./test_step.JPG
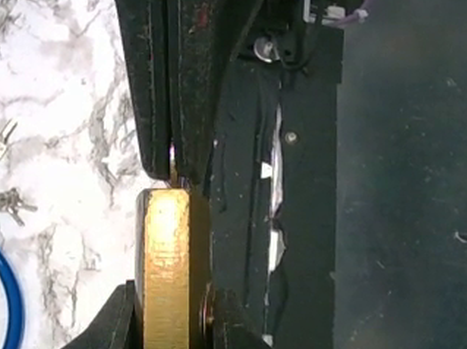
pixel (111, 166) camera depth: 52.6 cm
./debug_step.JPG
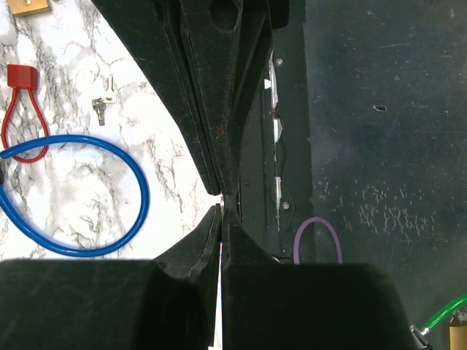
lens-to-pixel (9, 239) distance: 41.5 cm
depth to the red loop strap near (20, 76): 40.3 cm
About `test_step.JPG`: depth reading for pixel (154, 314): 10.2 cm
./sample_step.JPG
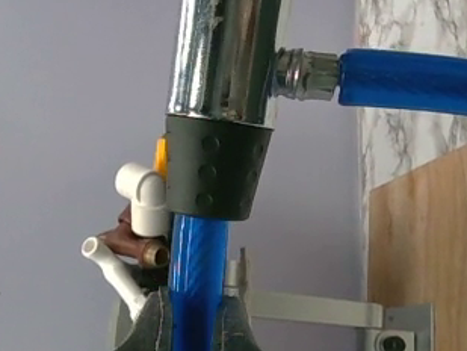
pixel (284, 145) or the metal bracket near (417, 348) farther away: pixel (284, 145)
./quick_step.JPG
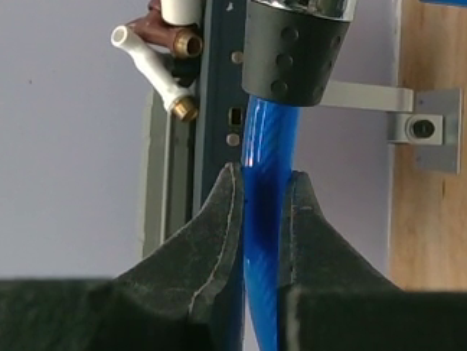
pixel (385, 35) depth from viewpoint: 82.2 cm
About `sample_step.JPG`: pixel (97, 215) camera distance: 78.7 cm
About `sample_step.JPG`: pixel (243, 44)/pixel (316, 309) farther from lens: pixel (316, 309)
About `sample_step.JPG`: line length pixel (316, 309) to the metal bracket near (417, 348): 12.7 cm
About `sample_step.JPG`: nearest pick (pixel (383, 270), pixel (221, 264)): pixel (221, 264)
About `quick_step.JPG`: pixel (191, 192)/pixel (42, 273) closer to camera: pixel (191, 192)
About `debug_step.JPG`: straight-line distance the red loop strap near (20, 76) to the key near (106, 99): 11.5 cm
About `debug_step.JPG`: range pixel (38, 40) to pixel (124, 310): 53.3 cm
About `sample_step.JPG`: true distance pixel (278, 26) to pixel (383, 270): 69.0 cm
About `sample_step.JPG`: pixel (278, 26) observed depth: 13.2 cm
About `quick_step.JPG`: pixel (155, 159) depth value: 53.2 cm
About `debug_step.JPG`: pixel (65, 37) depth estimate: 43.0 cm
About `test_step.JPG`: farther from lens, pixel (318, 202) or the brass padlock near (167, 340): pixel (318, 202)
